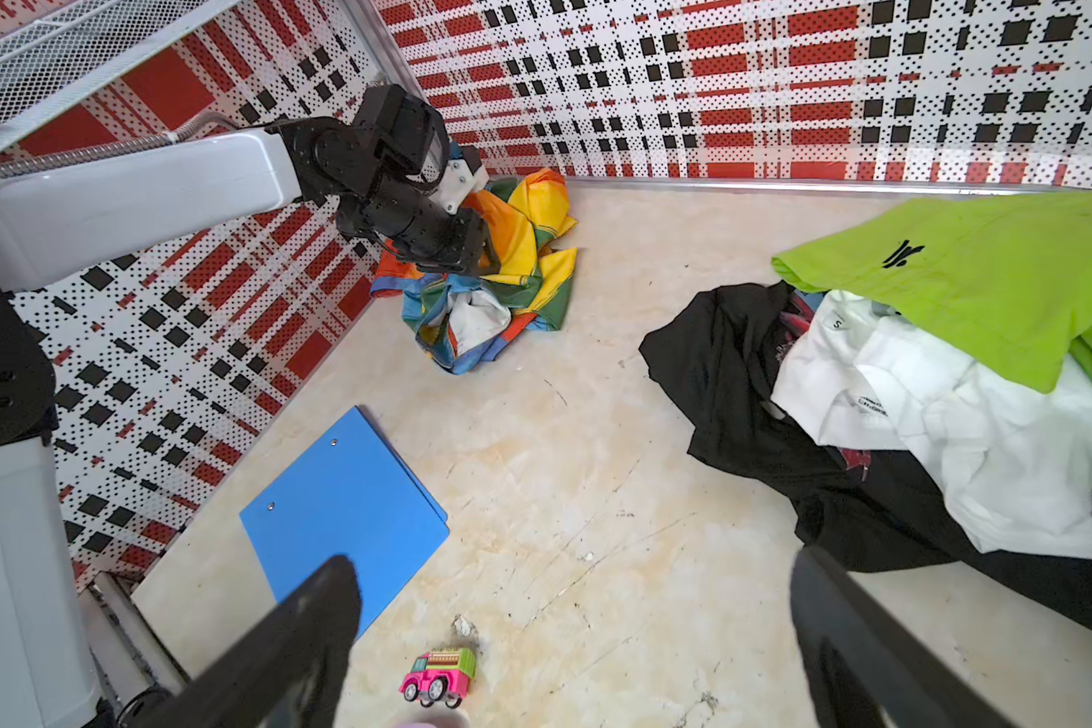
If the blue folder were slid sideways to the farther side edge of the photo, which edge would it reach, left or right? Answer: right
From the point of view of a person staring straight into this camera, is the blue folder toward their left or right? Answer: right
